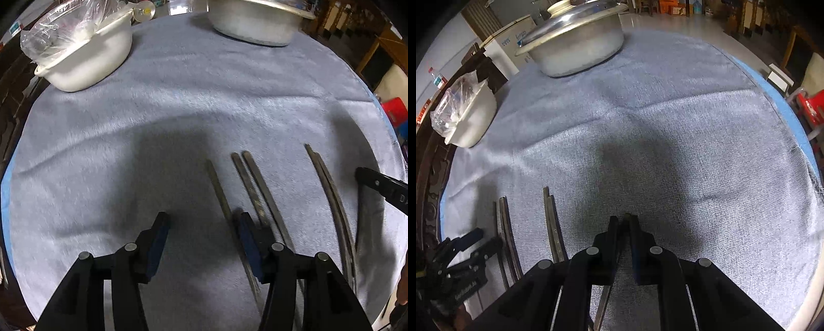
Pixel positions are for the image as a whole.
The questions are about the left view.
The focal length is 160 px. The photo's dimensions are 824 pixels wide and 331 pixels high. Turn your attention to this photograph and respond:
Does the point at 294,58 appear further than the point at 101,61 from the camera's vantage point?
Yes

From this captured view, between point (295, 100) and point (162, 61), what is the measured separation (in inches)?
8.37

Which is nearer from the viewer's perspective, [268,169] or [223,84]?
[268,169]

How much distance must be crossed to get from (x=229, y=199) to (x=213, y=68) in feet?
0.615

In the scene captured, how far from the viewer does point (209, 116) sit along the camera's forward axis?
0.179m

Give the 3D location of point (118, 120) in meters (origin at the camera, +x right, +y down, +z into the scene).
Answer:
(-0.107, -0.058, 0.180)

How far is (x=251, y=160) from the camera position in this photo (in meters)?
0.161

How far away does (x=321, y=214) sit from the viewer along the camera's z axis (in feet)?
0.458

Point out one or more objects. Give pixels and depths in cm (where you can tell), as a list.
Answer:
- plastic bag (69, 29)
- lidded metal pot (255, 19)
- single chopstick (219, 190): 15.1 cm

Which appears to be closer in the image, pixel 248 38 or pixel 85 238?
pixel 85 238

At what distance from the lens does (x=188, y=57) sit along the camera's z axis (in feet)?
0.734

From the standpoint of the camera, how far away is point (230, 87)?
7.73 inches

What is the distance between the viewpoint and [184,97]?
0.623 feet

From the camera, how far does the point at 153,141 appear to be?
169 mm

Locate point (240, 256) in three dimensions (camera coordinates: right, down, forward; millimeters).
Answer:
(34, 83, 129)

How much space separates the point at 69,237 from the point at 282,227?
0.239 meters

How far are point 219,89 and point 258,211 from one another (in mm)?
155

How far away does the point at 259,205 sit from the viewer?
14.5 cm
